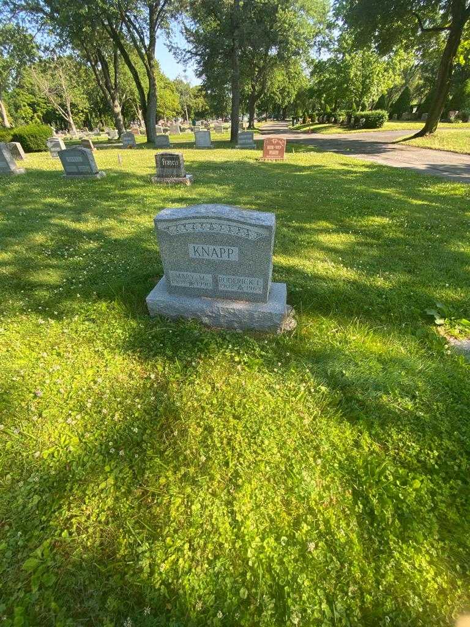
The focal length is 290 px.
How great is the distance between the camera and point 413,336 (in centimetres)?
335

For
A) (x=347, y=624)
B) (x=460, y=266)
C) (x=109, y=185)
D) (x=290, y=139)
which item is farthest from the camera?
(x=290, y=139)

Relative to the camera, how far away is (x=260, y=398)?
268 centimetres

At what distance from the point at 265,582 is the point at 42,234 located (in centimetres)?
695

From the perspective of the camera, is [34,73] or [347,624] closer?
[347,624]

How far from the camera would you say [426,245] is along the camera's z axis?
18.1ft

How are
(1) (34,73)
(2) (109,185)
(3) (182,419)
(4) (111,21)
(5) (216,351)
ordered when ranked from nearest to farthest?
(3) (182,419)
(5) (216,351)
(2) (109,185)
(4) (111,21)
(1) (34,73)

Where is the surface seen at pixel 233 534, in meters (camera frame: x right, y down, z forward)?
(-0.01, 1.43, 1.85)

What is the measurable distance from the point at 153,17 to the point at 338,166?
18.9 metres

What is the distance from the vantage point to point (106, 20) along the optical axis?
19.4 m

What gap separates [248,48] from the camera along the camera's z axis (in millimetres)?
21672

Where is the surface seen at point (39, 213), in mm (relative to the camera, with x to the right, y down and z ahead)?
(-5055, -2587, 7406)

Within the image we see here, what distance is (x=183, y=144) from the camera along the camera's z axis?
25.7 m

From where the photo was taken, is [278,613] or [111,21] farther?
[111,21]

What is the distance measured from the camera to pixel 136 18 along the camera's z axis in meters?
20.0

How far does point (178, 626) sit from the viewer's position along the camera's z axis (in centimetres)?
153

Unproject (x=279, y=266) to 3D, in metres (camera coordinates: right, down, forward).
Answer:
(0.74, -0.78, 4.77)

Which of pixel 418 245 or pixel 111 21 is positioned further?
pixel 111 21

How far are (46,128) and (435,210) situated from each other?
2811cm

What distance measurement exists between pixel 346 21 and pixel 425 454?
25.6 metres

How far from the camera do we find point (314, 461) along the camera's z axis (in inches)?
88.1

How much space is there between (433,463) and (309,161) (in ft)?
52.5

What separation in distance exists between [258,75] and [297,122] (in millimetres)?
39164
